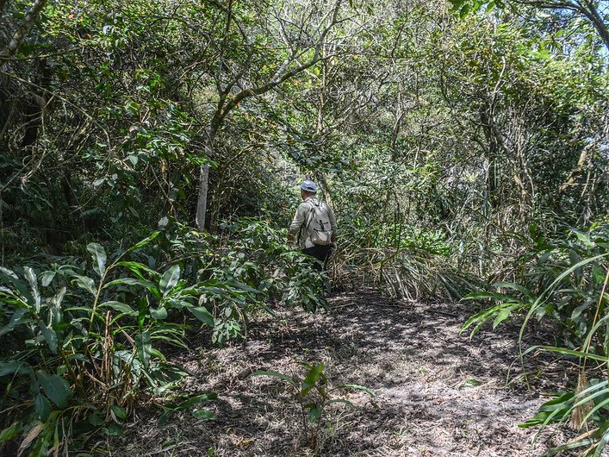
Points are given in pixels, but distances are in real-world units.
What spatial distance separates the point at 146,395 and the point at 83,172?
3446 millimetres

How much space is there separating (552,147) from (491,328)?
478cm

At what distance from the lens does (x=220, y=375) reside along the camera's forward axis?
3.37m

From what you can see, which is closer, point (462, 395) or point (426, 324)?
point (462, 395)

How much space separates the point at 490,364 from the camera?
343 centimetres

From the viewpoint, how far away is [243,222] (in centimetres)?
428

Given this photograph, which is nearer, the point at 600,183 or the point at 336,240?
the point at 336,240

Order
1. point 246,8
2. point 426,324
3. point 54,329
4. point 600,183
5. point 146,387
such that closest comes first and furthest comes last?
point 54,329
point 146,387
point 426,324
point 246,8
point 600,183

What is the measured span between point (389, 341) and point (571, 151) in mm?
5559

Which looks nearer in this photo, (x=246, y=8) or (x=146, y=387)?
(x=146, y=387)

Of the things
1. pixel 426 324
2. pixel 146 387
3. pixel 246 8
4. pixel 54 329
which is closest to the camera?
pixel 54 329

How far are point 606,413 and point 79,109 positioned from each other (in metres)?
3.52

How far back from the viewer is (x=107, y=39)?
14.1ft

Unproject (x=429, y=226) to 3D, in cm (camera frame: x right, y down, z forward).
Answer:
(215, -4, 782)

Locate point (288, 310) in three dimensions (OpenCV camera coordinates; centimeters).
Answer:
(-17, 87, 485)

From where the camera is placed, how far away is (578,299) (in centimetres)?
316

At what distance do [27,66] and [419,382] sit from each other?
4.28 metres

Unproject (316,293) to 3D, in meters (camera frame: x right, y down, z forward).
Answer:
(0.12, 0.63, 4.41)

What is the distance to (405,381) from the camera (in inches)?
129

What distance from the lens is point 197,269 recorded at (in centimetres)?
389

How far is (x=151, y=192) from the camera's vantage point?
5.96 metres

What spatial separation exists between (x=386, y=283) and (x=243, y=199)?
3.64m

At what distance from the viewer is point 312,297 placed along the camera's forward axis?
3.77m
